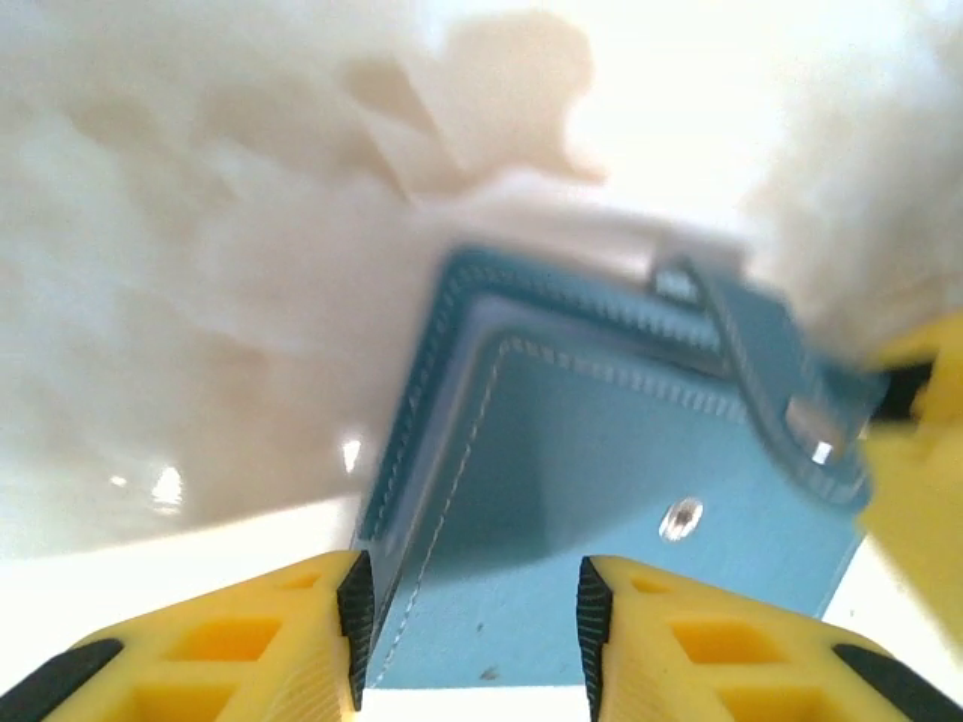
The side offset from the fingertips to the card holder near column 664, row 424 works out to 3.1 centimeters to the right.
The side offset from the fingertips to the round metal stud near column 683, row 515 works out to 3.8 centimeters to the right.
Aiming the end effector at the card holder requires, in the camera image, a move up.
